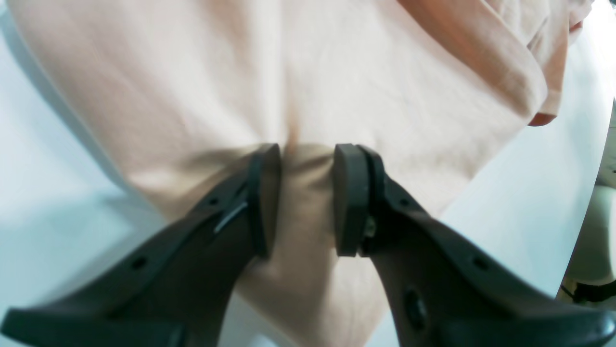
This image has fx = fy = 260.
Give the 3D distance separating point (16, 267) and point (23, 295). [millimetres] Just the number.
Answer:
9
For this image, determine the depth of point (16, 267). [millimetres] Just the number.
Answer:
78
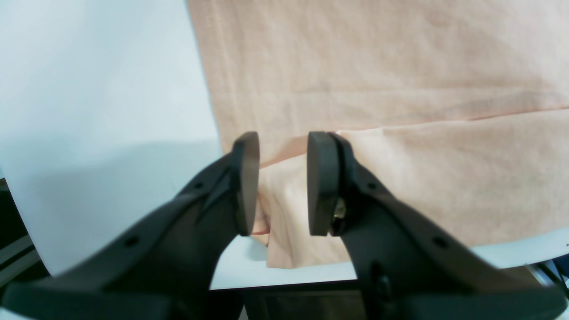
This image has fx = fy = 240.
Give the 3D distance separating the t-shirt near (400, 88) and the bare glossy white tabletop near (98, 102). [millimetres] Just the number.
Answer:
231
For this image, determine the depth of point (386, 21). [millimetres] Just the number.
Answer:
145
